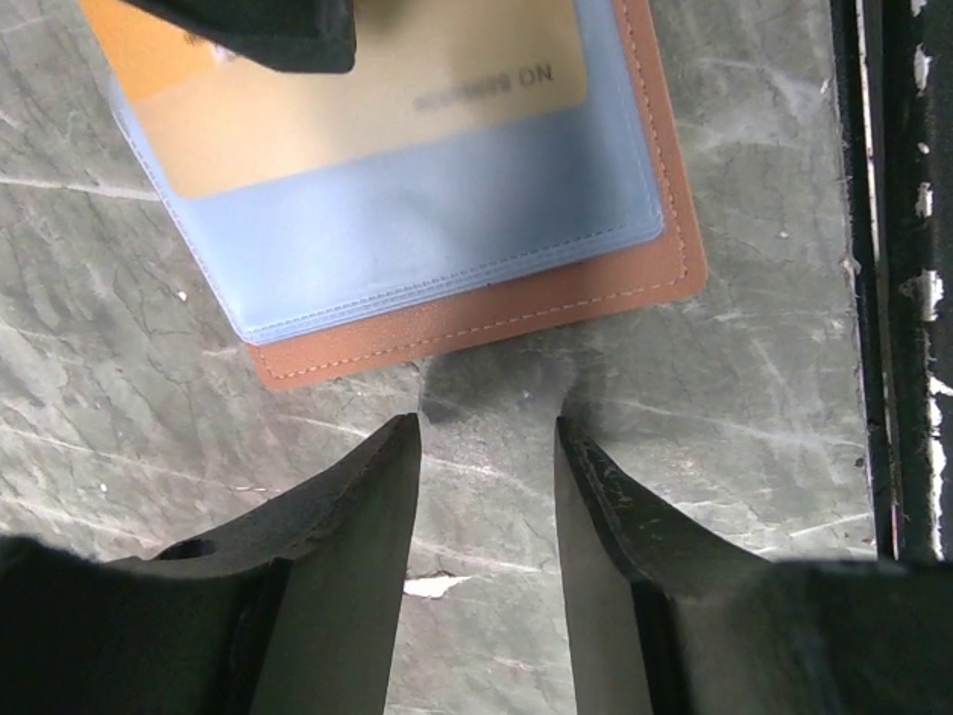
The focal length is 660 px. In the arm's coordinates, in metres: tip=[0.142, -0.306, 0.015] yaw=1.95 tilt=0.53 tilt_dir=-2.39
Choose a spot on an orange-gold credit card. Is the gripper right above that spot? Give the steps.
Orange-gold credit card: pixel (472, 61)
Spot straight below the gripper: (492, 419)
Gap right in the picture: about 0.002 m
Gap up in the picture: about 0.077 m
Picture right, in the arm's axes = (cos(yaw), sin(yaw)) = (cos(1.95), sin(1.95)) = (-0.370, 0.929)
Picture up, in the arm's axes = (-sin(yaw), cos(yaw)) = (-0.929, -0.370)
Move = gap right * picture right + gap up * picture up = 0.002 * (-0.370, 0.929) + 0.077 * (-0.929, -0.370) = (-0.072, -0.027) m
Target = tip + move = (0.142, -0.306) + (-0.072, -0.027) = (0.070, -0.333) m
Distance to move = sqrt((-0.072)^2 + (-0.027)^2) = 0.077 m
Lined up (within 0.02 m)? 0.077 >= 0.02, so no
